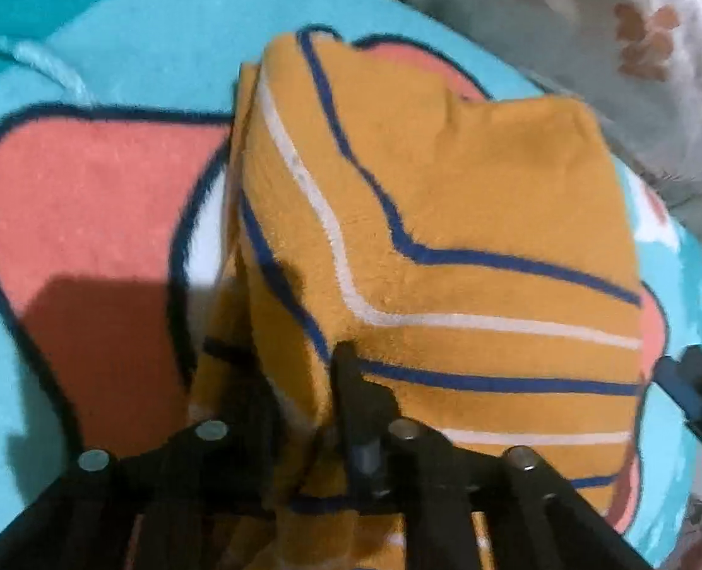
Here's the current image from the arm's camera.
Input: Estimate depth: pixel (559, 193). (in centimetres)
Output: Somewhere near 15.8 cm.
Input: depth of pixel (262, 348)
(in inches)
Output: Estimated at 4.1 in.
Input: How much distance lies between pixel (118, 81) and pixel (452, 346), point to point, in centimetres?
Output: Straight line: 18.0 cm.
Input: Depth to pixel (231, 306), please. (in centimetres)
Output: It's 11.6 cm away.
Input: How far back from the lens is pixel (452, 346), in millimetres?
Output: I'd estimate 123 mm.
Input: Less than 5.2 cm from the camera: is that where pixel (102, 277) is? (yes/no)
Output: no
